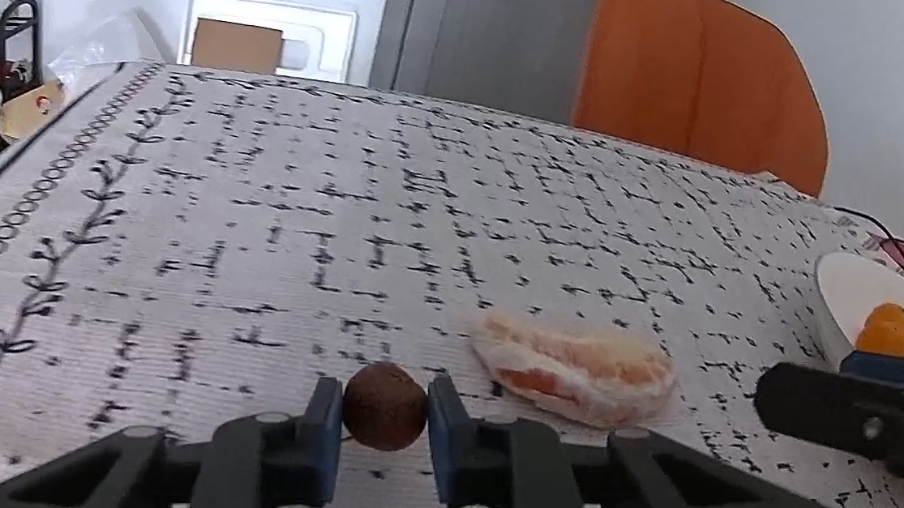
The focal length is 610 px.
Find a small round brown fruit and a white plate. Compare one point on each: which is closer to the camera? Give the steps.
Small round brown fruit: at (383, 401), depth ≈ 13.5 cm
White plate: at (855, 283), depth ≈ 29.7 cm
Depths: 13.5 < 29.7
Closer to the camera: small round brown fruit
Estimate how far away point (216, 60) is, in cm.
150.9
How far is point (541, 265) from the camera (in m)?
0.279
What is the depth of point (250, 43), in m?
1.499
